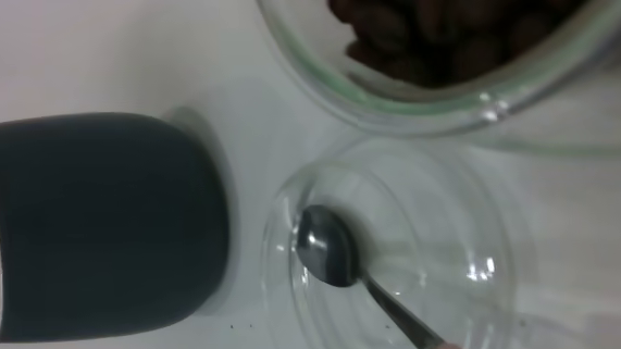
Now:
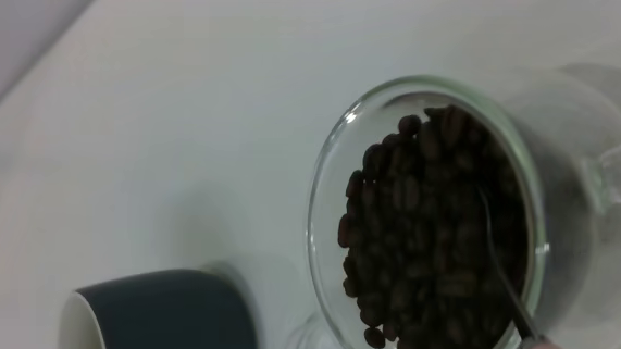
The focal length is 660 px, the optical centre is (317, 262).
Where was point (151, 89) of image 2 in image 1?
out of view
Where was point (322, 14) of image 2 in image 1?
out of view
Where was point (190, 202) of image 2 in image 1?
[141, 30]
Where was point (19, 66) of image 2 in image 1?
out of view
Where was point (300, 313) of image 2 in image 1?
[287, 166]
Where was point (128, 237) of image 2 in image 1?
[75, 97]
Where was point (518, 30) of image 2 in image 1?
out of view
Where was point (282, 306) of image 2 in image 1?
[262, 159]
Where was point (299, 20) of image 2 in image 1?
out of view
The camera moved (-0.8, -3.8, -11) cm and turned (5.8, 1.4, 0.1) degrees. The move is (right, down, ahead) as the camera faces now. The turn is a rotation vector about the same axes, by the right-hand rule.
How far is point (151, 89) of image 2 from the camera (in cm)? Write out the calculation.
In image 1: out of view, so can't triangulate
Estimated depth ≈ 45.6 cm
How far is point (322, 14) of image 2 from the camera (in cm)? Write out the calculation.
In image 1: out of view, so can't triangulate
Estimated depth ≈ 31.9 cm
